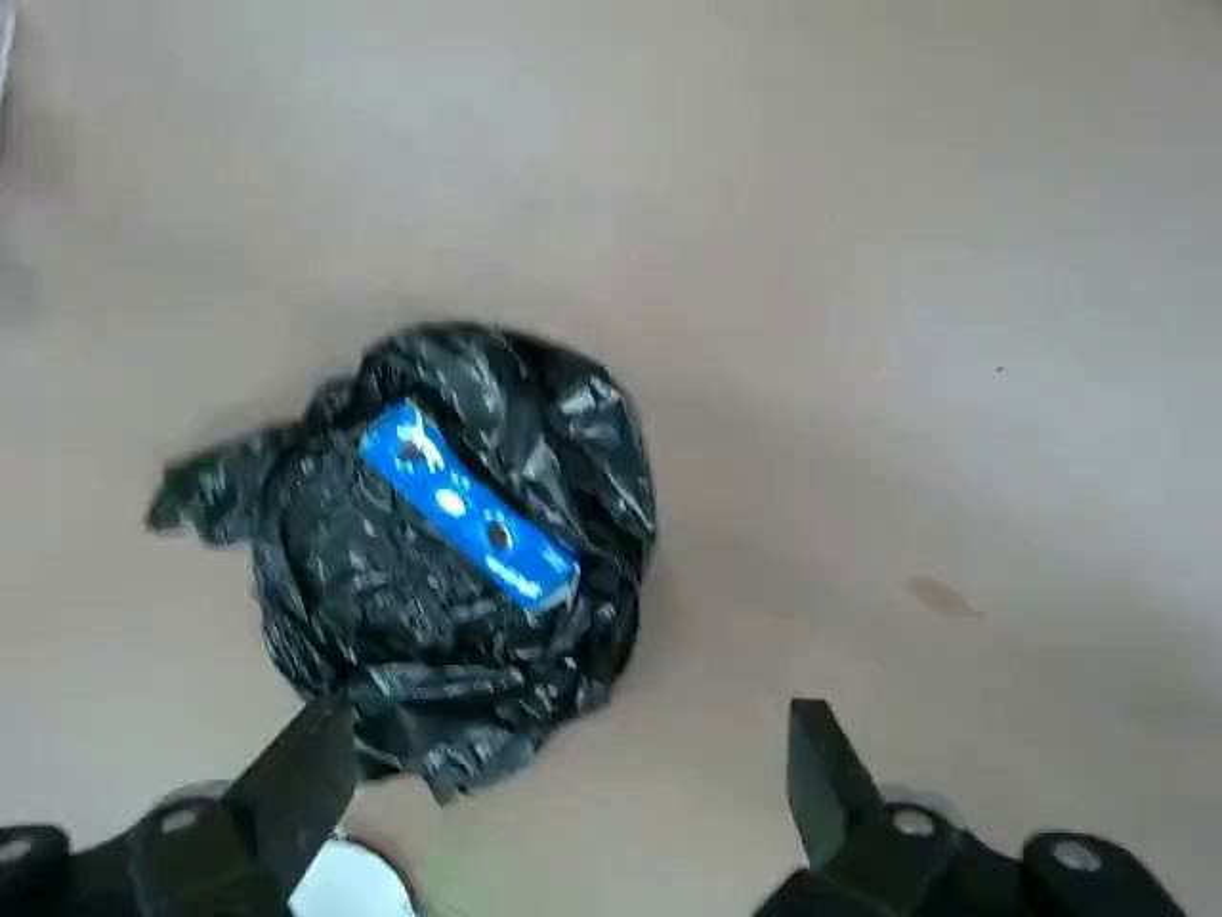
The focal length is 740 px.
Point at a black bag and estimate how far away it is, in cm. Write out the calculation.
Location: (447, 556)
Edge pixels: (285, 676), (615, 380)
Apparent size = sqrt((615 - 285)**2 + (676 - 380)**2) = 443 px
True size ~ 36.6 cm
Depth = focal length * true size / apparent size = 740 * 36.6 / 443 = 61.1 cm
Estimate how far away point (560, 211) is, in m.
0.541
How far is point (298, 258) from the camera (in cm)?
55.3
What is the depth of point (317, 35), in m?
0.511
